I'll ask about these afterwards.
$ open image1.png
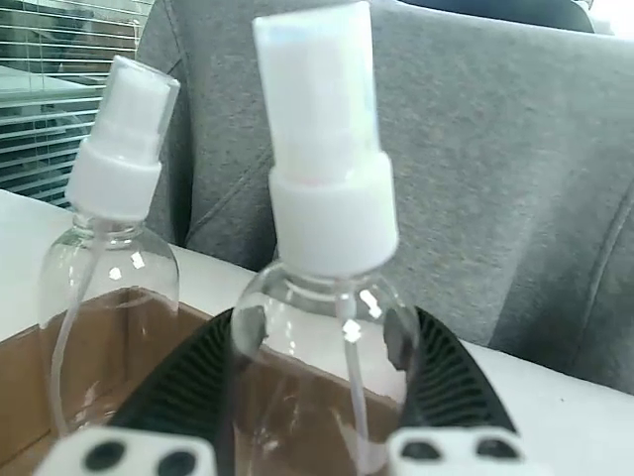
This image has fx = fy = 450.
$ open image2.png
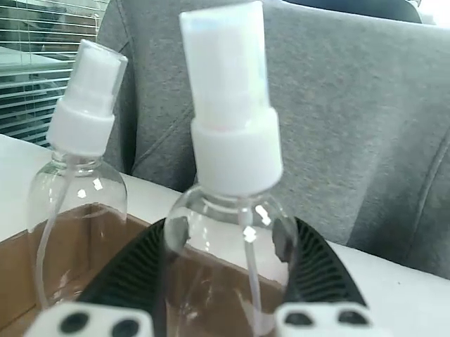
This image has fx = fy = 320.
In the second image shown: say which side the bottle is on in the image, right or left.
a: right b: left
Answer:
b
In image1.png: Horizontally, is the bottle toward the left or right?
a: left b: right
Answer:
a
